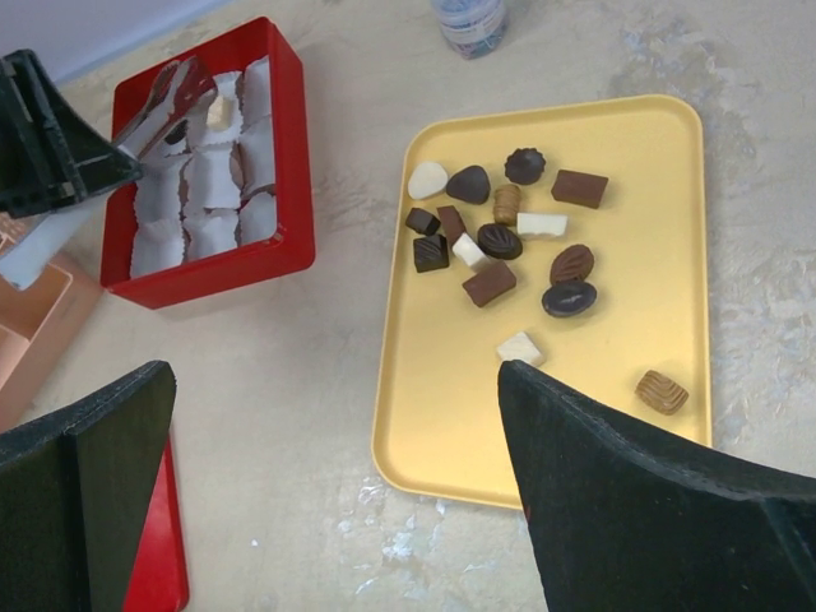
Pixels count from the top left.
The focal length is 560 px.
**Question:** Which way, left or right, should a helper shove the brown chocolate at (571, 267), as seen by the camera, so the gap between it and the gripper shrinks?
**Answer:** left

**Question:** Suppose the robot wants the brown chocolate at (571, 267) to leave its view as fast as possible. Should it rotate the camera left or right?
**Answer:** left

